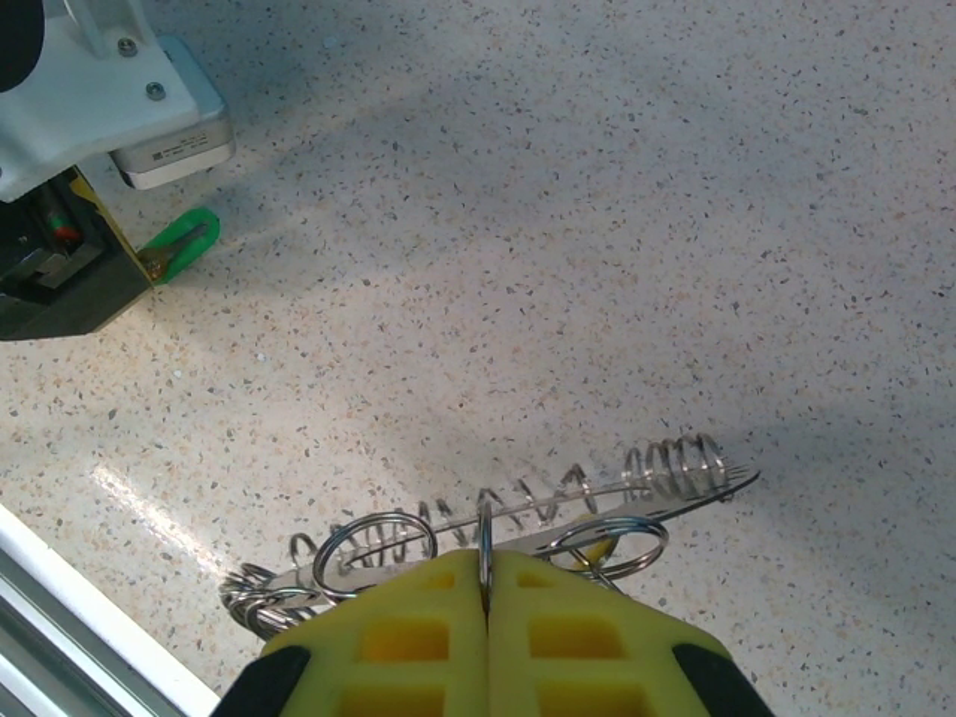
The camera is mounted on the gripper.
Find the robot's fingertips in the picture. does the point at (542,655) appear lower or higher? lower
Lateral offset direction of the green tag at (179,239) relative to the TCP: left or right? left
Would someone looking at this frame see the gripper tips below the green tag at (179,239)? yes
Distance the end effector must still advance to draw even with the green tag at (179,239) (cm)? 21.5 centimeters
